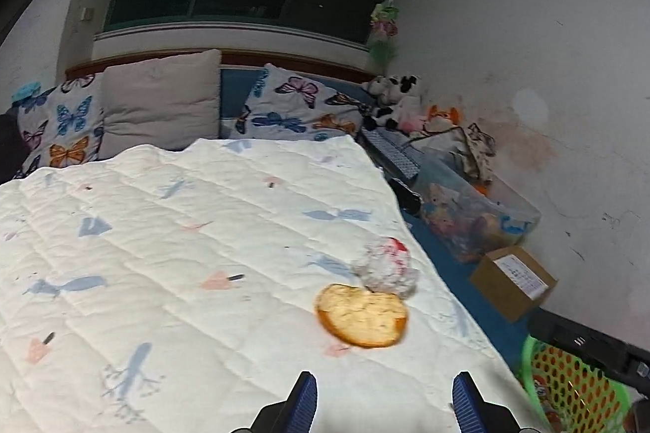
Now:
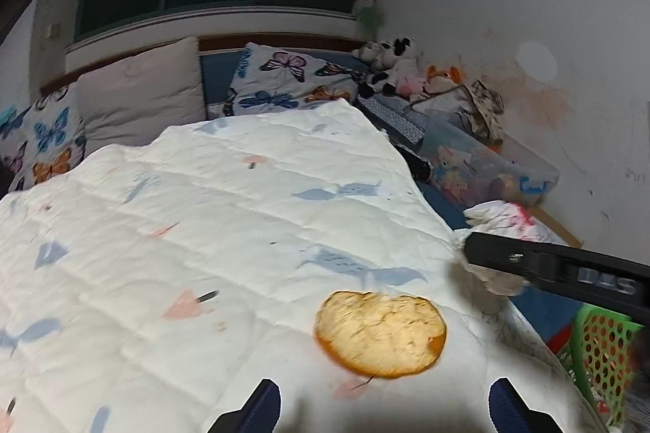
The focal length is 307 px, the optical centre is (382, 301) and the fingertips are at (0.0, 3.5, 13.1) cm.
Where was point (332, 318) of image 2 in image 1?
[328, 302]
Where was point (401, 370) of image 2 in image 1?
[374, 342]
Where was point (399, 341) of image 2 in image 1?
[374, 324]
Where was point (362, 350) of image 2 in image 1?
[347, 326]
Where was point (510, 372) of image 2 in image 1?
[459, 359]
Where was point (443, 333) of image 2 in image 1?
[405, 317]
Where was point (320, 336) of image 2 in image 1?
[318, 311]
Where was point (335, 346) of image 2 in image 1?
[328, 320]
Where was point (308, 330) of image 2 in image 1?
[310, 308]
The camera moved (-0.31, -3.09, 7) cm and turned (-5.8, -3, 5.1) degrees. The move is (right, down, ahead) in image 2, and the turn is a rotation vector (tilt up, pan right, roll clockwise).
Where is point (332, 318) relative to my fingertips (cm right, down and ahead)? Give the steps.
Same point in image 1: (328, 302)
Lens distortion: small
With the camera's turn undone = (328, 302) rotated by (5.8, 3, -5.1) degrees = (343, 275)
Disparity in y = 275 − 318 = -43 px
Pixels from centre = 275 − 301 = -26 px
Depth = (focal length × move down − pixels from centre × move ahead) ÷ disparity = (307 × (-3.09) − (-26) × 7) ÷ (-43) = (-948.63 − (-182)) ÷ (-43) = -766.63 ÷ (-43) = 17.8 cm
Right of the camera = (x − centre x) × depth ÷ focal length = (332 − 382) × 17.8 ÷ 307 = -2.9 cm
Down from the camera = (y − centre y) × depth ÷ focal length = (318 − 301) × 17.8 ÷ 307 = 1.0 cm
Offset = (right, down, depth) − fingertips = (-2.9, 1.0, 17.8) − (0.0, 3.5, 13.1) = (-2.9, -2.5, 4.7) cm
Is that point where the fingertips would close? no
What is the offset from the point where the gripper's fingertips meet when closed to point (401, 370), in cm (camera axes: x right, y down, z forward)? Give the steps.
Same point in image 1: (374, 342)
Lens distortion: small
With the camera's turn undone = (374, 342) rotated by (5.8, 3, -5.1) degrees = (392, 311)
Disparity in y = 311 − 370 = -59 px
Pixels from centre = 311 − 301 = 10 px
Depth = (focal length × move down − pixels from centre × move ahead) ÷ disparity = (307 × (-3.09) − 10 × 7) ÷ (-59) = (-948.63 − 70) ÷ (-59) = -1018.63 ÷ (-59) = 17.3 cm
Right of the camera = (x − centre x) × depth ÷ focal length = (401 − 382) × 17.3 ÷ 307 = 1.1 cm
Down from the camera = (y − centre y) × depth ÷ focal length = (370 − 301) × 17.3 ÷ 307 = 3.9 cm
Offset = (right, down, depth) − fingertips = (1.1, 3.9, 17.3) − (0.0, 3.5, 13.1) = (1.1, 0.4, 4.2) cm
Is that point where the fingertips would close? no
